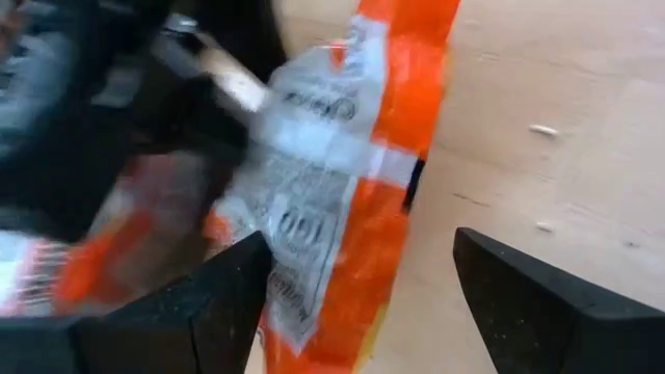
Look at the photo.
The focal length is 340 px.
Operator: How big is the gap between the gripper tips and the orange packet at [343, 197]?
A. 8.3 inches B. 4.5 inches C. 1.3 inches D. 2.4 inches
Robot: C.
